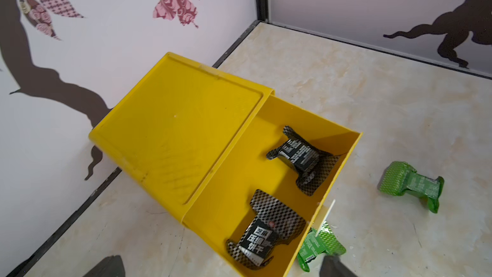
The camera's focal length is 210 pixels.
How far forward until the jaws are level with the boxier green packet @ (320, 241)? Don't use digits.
Nineteen centimetres.
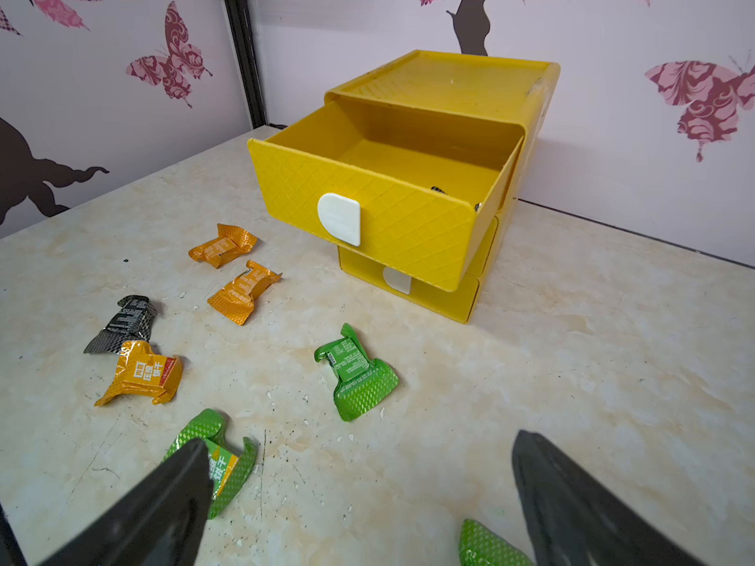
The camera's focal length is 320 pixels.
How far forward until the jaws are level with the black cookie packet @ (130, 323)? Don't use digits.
Twenty-five centimetres.
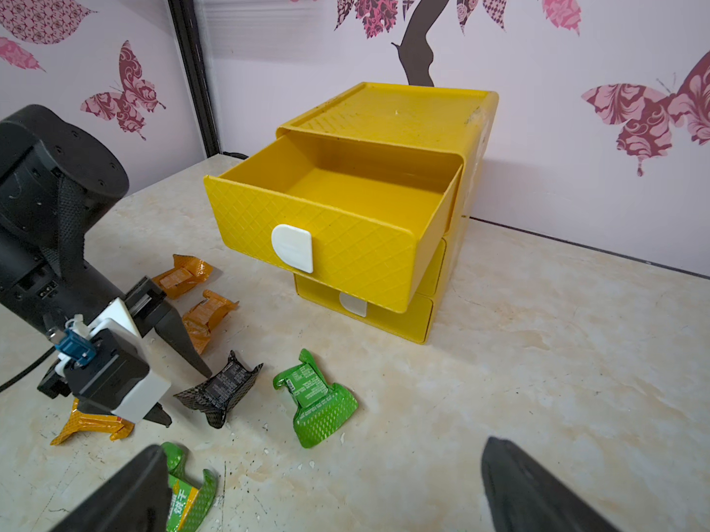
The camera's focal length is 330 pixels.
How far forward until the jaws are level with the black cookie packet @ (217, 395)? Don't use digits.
Nineteen centimetres.
